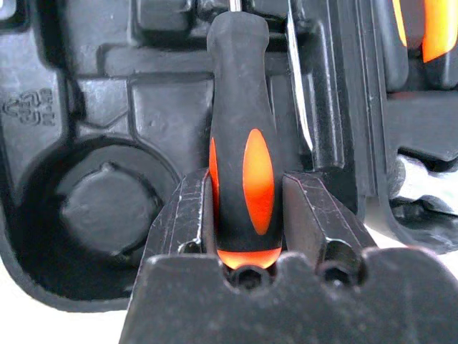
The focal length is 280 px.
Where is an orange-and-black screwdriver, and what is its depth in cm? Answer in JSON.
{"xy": [245, 165], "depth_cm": 8.3}
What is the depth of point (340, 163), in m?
0.12
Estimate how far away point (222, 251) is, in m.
0.09
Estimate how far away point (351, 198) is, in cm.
11.4
